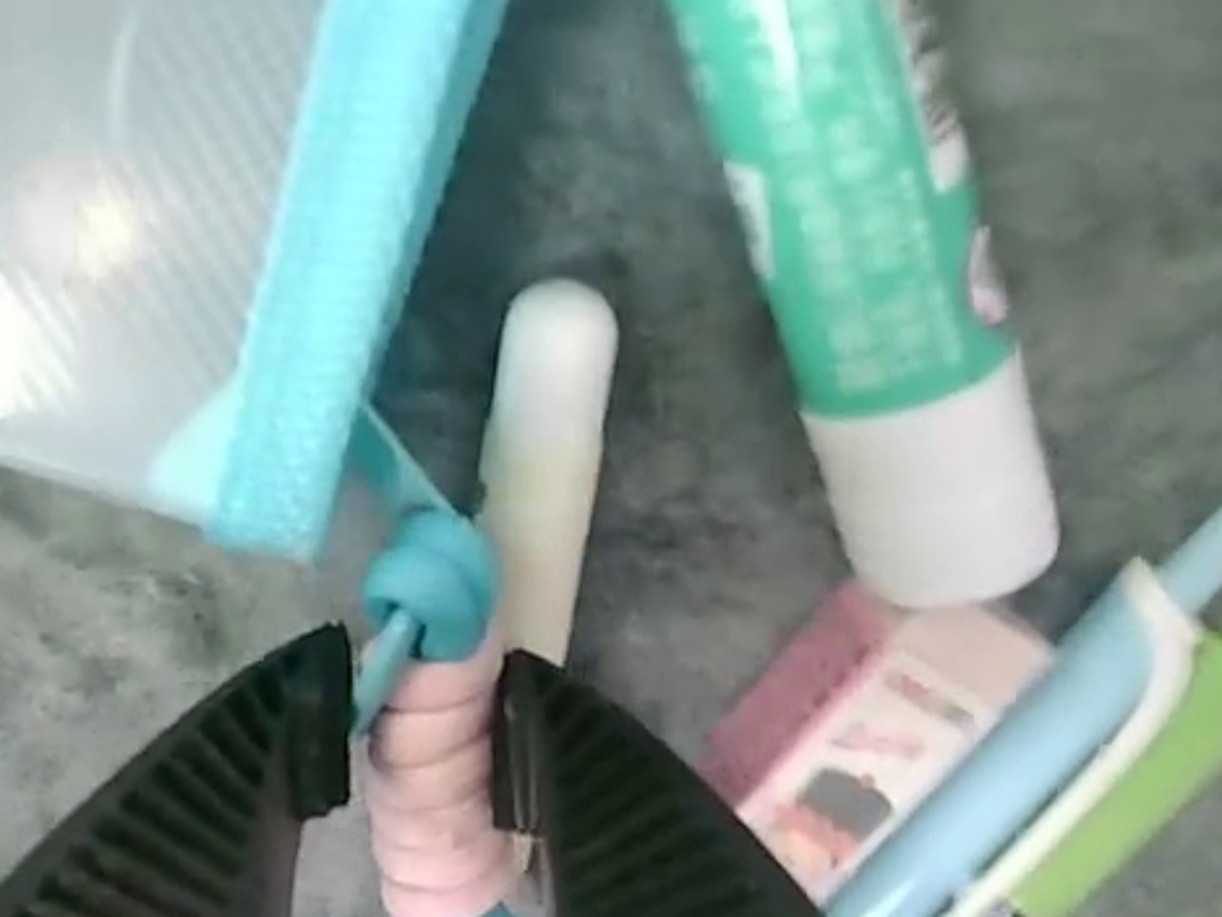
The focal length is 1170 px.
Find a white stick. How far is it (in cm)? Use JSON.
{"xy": [549, 445], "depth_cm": 11.6}
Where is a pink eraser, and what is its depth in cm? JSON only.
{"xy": [865, 743], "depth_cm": 12.3}
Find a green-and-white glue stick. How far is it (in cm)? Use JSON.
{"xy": [852, 210], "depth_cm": 10.1}
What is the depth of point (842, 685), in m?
0.121
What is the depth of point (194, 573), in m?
0.132
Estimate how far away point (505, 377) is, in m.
0.116
